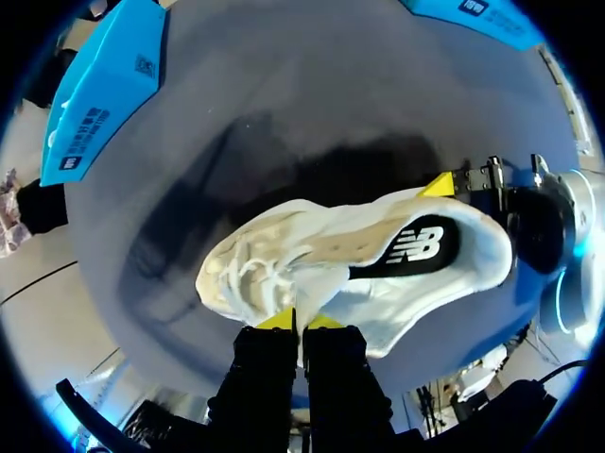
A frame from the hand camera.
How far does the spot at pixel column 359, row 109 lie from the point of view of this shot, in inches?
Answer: ~6.9 in
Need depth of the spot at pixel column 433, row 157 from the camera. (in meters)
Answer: ~0.175 m
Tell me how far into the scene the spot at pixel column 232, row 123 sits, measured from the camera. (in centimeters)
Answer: ~19.5 cm
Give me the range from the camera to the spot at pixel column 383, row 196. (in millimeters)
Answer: ~192 mm
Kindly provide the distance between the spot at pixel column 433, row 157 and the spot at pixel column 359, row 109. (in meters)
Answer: ~0.097 m
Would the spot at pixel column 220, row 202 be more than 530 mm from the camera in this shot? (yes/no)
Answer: no
